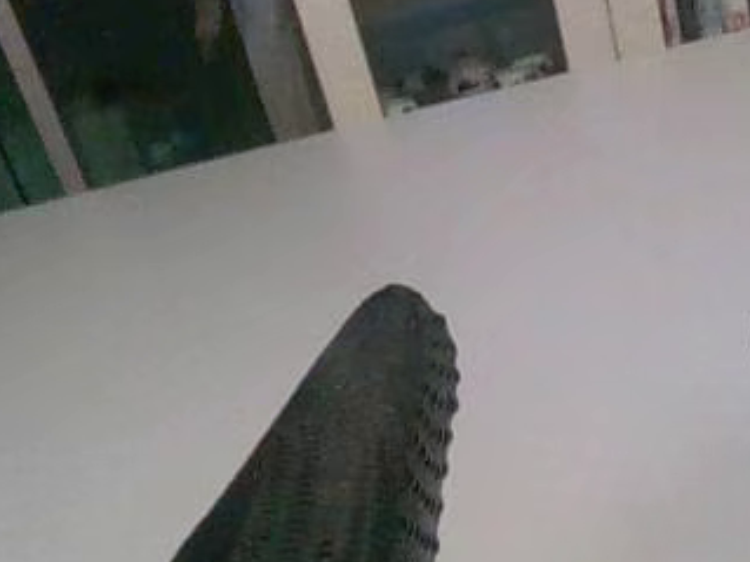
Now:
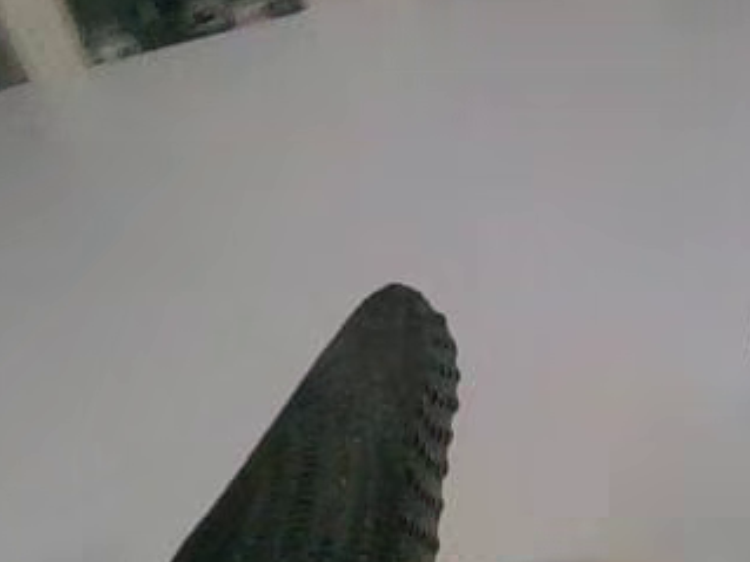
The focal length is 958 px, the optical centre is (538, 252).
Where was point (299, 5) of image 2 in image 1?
[556, 72]
